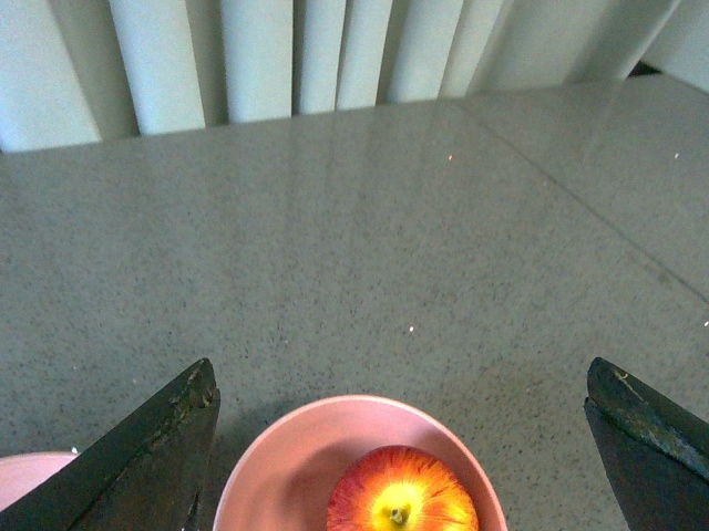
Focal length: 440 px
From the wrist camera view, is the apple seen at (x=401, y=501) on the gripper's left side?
no
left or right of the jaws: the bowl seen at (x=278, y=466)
left
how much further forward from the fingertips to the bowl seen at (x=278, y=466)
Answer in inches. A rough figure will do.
3 inches
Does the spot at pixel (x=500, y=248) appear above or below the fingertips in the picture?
above
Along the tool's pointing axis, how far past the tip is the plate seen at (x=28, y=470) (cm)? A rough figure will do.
6 centimetres
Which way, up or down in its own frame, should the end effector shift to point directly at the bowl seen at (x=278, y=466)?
down
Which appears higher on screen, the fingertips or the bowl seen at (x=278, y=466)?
the fingertips
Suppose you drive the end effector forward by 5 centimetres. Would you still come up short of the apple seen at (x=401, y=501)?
no
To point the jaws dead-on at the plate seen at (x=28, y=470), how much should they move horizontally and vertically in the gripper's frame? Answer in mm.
left 169 millimetres; down 124 millimetres
